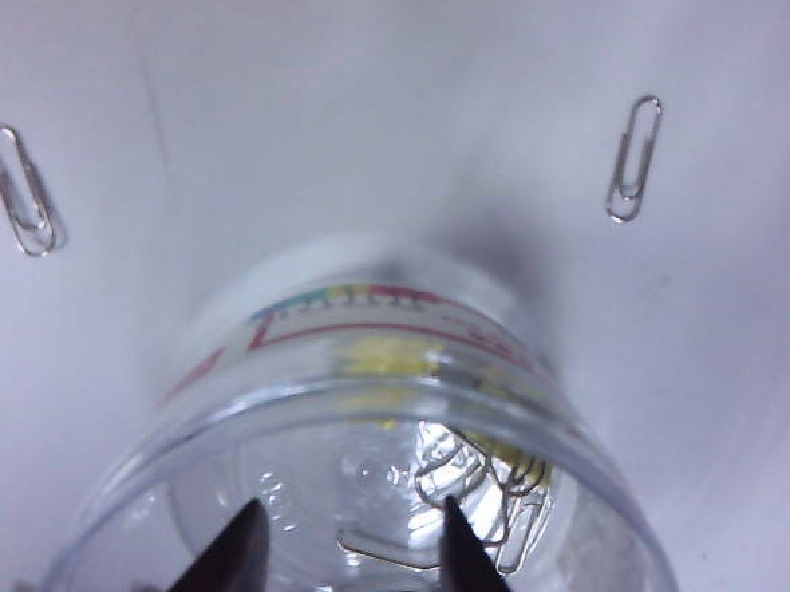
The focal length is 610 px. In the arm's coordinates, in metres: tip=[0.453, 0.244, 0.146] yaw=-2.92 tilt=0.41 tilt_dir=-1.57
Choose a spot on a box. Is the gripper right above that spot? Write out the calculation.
Box: pixel (383, 398)
Spot straight below the gripper: (362, 395)
Error right in the picture ≈ 0.005 m
Error up in the picture ≈ -0.001 m
Picture right, in the arm's axes = (cos(yaw), sin(yaw)) = (cos(-2.92), sin(-2.92)) = (-0.976, -0.220)
Picture up, in the arm's axes = (-sin(yaw), cos(yaw)) = (0.220, -0.976)
Move = error right × picture right + error up × picture up = 0.005 × (-0.976, -0.220) + (-0.001) × (0.220, -0.976) = (-0.005, 0.000) m
Target = tip + move = (0.453, 0.244) + (-0.005, 0.000) = (0.448, 0.244) m
Distance to move = √((-0.005)² + 0.000²) = 0.005 m
Lined up (within 0.02 m)? 0.005 < 0.02, so yes
